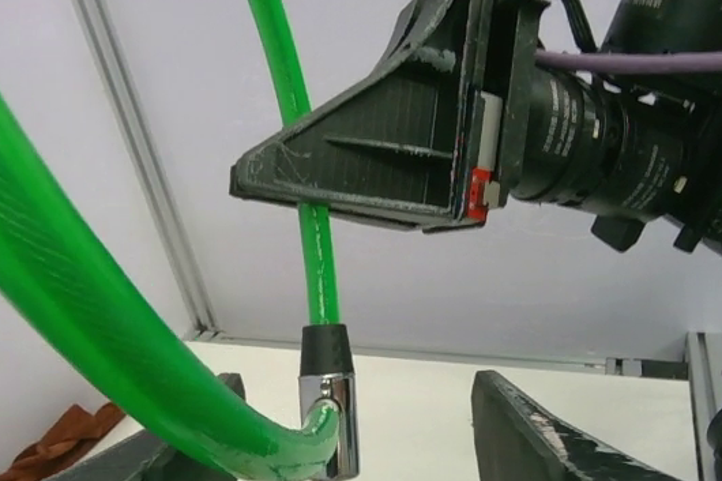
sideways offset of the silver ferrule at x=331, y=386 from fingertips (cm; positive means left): 1.0
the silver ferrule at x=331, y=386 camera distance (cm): 19.5
